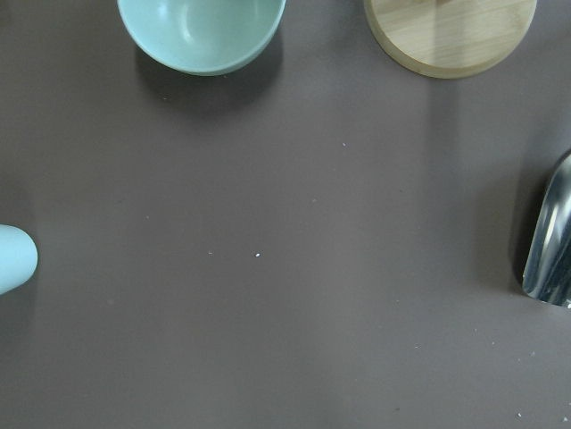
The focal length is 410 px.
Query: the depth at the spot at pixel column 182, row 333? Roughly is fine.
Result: 15 inches
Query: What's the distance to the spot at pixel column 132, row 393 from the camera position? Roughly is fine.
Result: 15 inches
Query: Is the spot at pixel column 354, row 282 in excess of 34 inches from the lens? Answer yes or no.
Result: no
